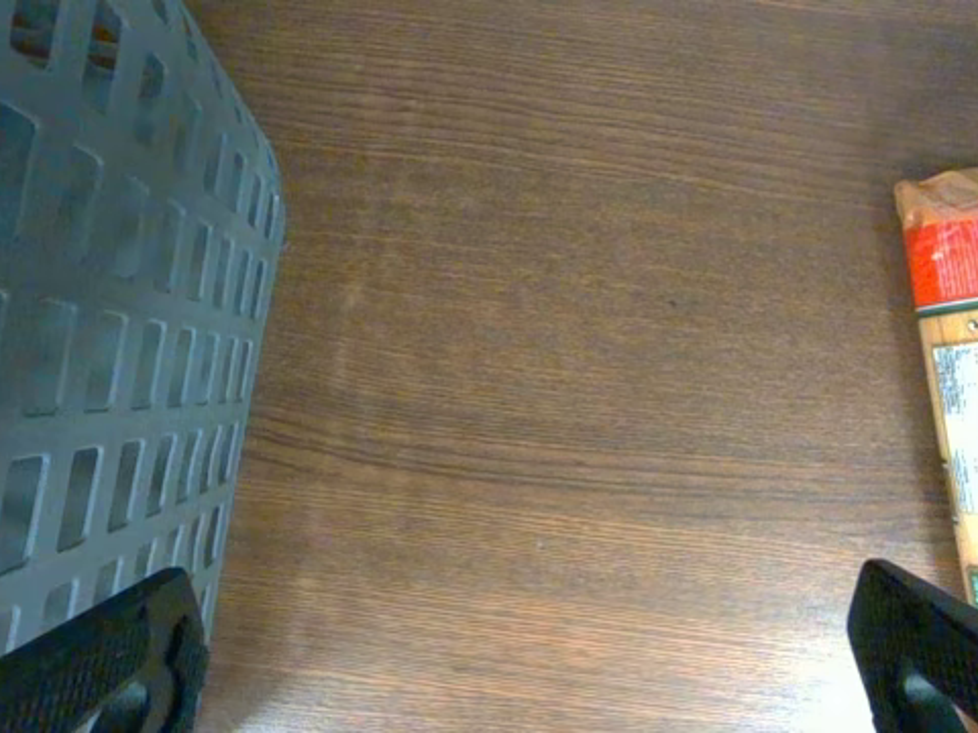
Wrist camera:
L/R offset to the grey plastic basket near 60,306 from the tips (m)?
left: 0.125 m

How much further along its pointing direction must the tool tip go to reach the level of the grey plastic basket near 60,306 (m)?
0.093 m

